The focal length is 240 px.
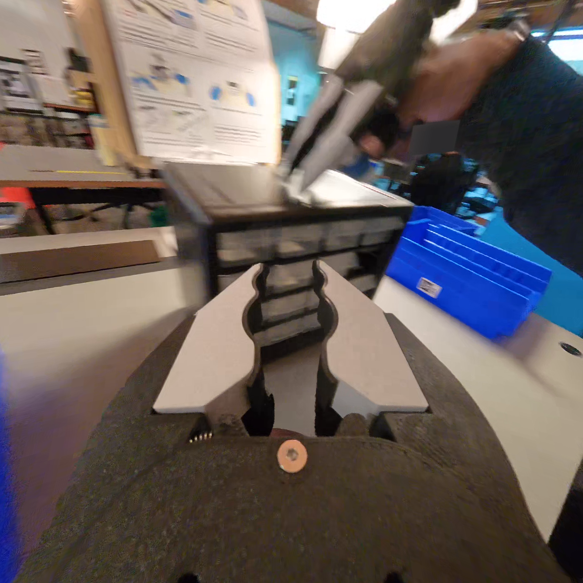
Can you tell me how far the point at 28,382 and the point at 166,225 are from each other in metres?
2.04

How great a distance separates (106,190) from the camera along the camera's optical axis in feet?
4.68

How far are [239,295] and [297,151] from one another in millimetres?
203

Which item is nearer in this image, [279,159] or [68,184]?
[279,159]

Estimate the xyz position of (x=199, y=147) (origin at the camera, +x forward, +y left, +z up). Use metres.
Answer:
(0.512, 0.194, 0.301)

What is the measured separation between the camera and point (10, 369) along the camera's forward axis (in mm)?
275

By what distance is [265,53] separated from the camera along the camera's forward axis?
1.694 ft

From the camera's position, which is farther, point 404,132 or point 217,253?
point 404,132

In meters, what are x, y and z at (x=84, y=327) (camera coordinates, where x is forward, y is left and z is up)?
(0.336, 0.285, -0.050)

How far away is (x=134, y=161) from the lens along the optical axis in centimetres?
47.0

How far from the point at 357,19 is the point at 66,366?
0.85 meters

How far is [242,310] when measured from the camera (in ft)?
0.32

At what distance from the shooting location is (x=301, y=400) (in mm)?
304

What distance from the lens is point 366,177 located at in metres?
0.24

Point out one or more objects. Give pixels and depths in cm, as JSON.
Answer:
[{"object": "blue bin", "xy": [466, 290], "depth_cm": 46.0}, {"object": "black cabinet", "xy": [302, 214], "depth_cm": 21.6}, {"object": "poster board", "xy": [195, 79], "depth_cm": 46.3}]

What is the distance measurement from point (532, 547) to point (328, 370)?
0.157 ft

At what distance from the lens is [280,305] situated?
0.29 metres

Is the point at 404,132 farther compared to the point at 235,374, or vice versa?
the point at 404,132
